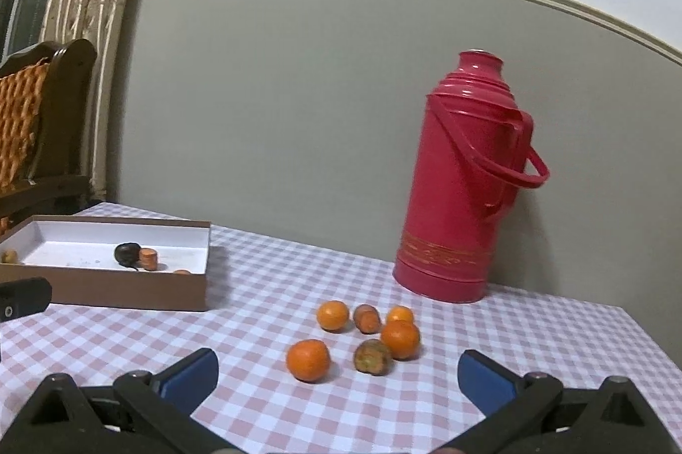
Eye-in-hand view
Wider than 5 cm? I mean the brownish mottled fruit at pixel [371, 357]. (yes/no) No.
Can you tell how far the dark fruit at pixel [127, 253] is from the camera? 45.3 cm.
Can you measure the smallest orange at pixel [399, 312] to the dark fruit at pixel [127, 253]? 36.6 cm.
